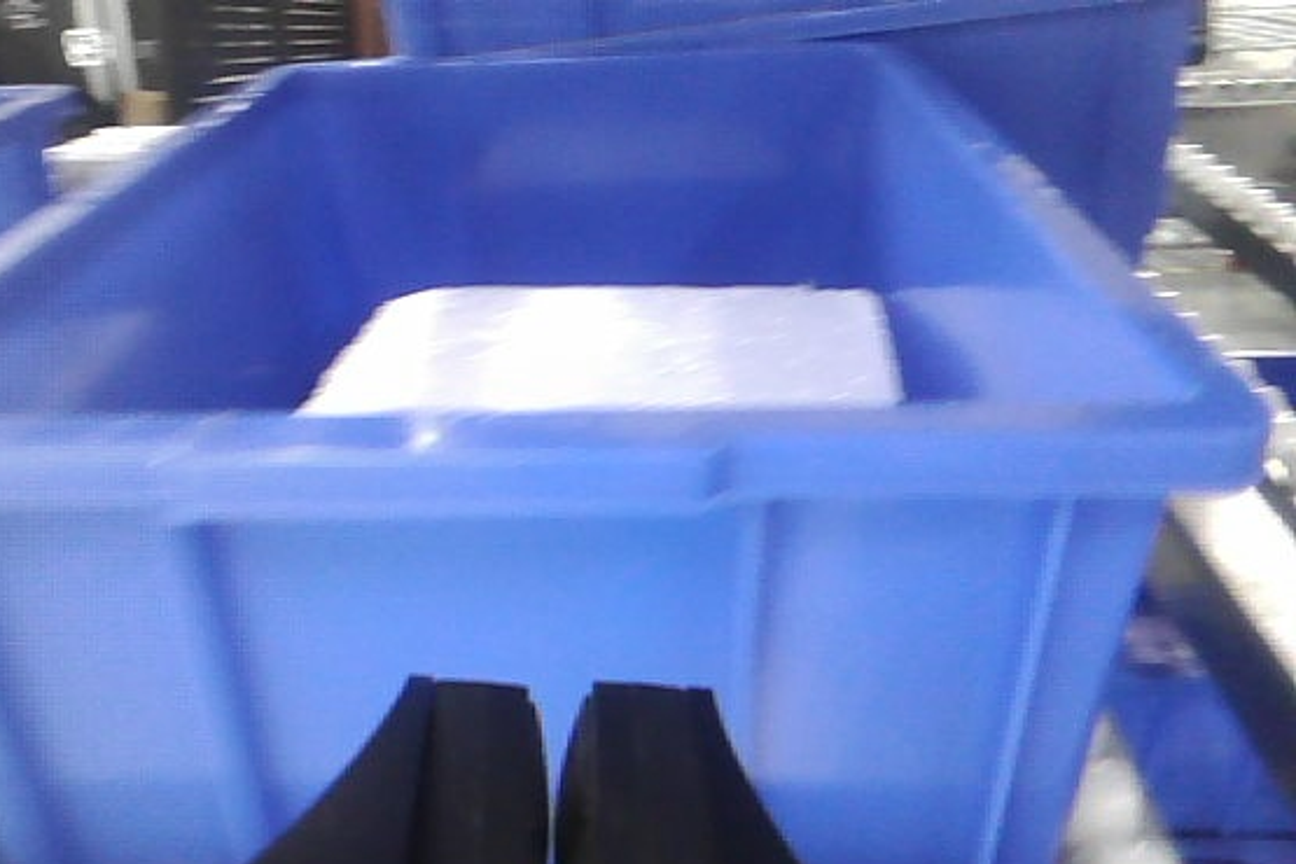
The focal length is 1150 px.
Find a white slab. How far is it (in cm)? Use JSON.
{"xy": [608, 351], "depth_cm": 52.1}
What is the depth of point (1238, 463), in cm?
23.2
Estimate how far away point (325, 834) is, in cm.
8.8
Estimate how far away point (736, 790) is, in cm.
9.8
